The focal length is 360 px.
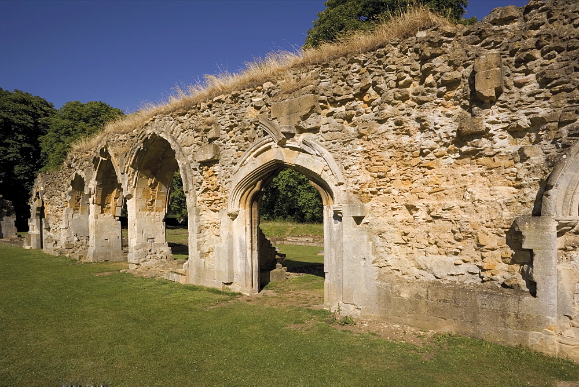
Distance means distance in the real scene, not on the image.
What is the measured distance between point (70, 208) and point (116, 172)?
5.57m

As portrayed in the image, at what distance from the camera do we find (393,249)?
562cm

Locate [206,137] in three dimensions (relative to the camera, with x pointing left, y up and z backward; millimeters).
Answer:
(1934, 1300, -8430)

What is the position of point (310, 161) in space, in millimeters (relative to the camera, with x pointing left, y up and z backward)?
(-378, 564, -6477)

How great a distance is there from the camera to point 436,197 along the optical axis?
17.5 ft

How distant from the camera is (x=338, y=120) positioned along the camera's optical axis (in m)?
6.20

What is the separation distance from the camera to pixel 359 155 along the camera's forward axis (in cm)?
597

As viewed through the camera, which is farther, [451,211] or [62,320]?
[62,320]

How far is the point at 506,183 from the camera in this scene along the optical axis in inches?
190

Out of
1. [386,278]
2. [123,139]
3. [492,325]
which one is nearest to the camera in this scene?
[492,325]

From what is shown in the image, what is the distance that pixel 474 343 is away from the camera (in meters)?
4.68

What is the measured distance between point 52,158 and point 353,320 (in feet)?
98.9

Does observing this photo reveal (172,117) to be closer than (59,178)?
Yes

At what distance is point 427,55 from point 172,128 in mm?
6472

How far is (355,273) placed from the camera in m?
5.85

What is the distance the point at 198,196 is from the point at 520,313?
674 cm

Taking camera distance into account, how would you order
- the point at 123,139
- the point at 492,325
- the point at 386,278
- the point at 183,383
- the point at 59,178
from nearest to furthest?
the point at 183,383, the point at 492,325, the point at 386,278, the point at 123,139, the point at 59,178

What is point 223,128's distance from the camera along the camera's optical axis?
8055mm

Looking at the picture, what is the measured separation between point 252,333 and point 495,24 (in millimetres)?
5618

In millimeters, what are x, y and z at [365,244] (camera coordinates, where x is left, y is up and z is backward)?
(-1209, -820, -5797)

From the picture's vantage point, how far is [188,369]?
4.28 metres

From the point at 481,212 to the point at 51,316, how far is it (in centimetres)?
729

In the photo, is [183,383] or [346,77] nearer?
[183,383]
